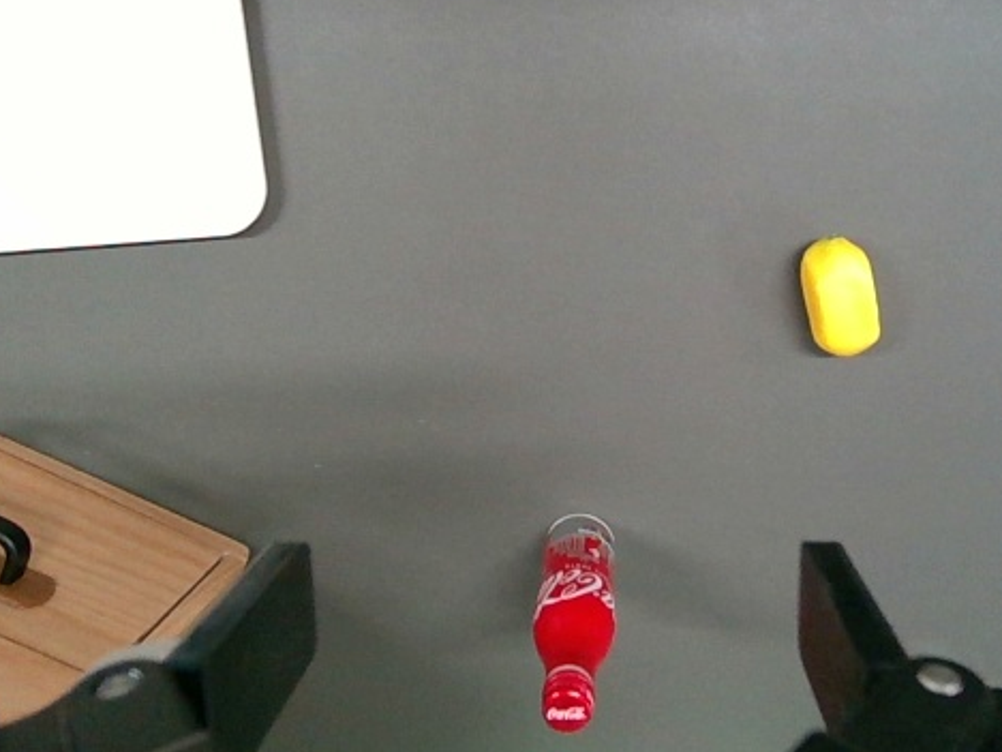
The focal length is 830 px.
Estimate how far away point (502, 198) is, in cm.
58.3
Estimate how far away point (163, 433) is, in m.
0.61
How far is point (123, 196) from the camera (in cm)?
58.0
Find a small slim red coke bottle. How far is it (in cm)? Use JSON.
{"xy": [577, 611], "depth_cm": 50.7}
